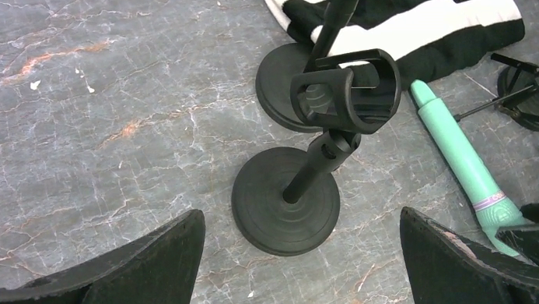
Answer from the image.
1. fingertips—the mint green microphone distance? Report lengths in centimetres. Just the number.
31.1
